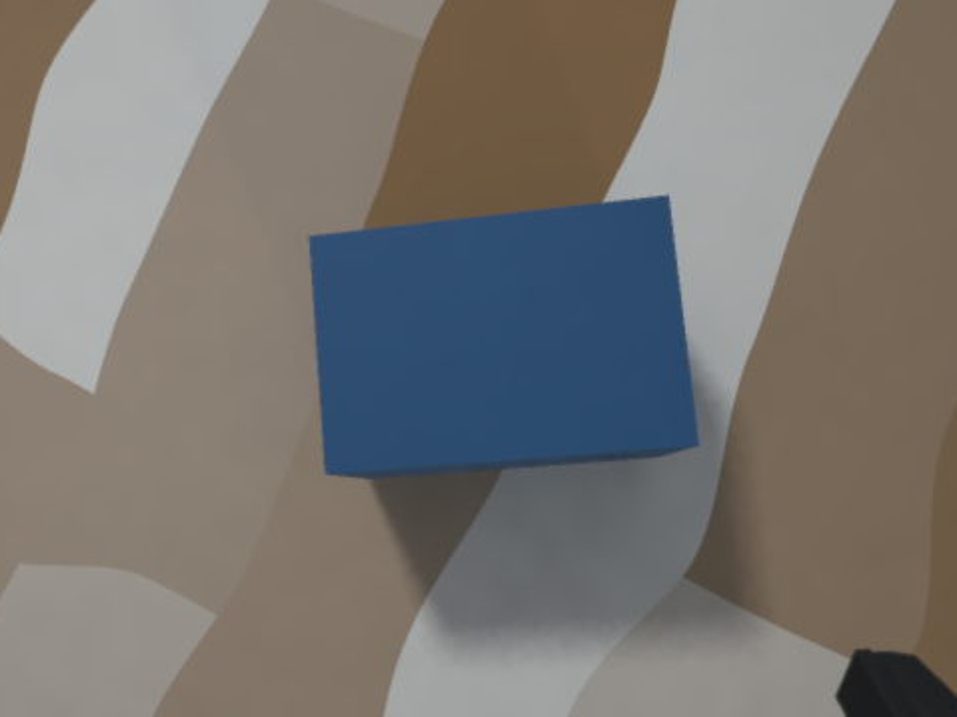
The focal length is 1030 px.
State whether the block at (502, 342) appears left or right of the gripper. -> right
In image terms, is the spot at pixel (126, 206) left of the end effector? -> yes
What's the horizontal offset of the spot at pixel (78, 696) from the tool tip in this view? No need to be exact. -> 0.05 m left
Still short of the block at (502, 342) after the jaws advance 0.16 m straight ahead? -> no
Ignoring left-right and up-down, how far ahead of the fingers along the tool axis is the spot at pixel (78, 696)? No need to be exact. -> about 0.09 m
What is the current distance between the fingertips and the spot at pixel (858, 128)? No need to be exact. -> about 0.19 m
